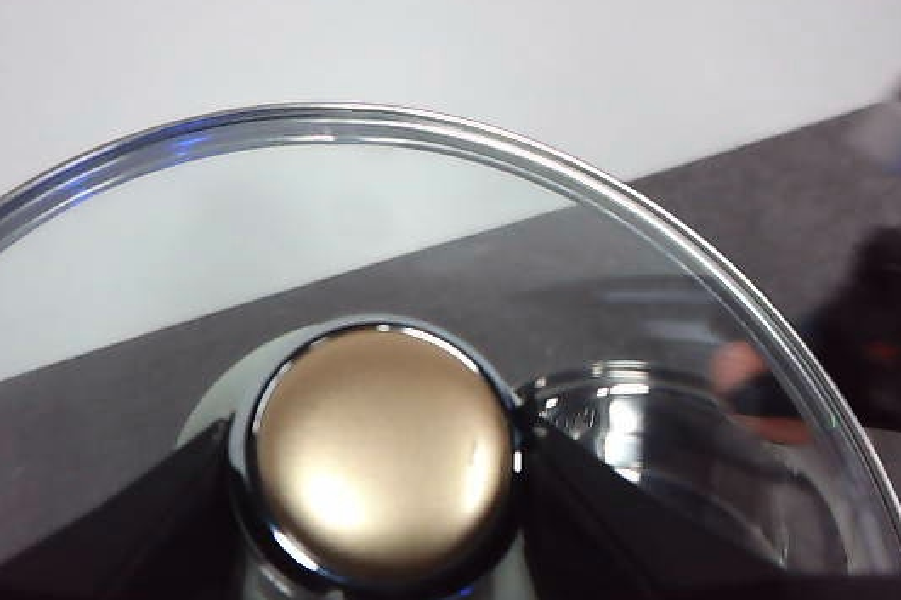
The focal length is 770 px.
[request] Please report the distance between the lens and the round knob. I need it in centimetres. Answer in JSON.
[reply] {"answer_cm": 10.9}
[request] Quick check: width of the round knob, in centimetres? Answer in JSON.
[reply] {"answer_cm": 3.7}
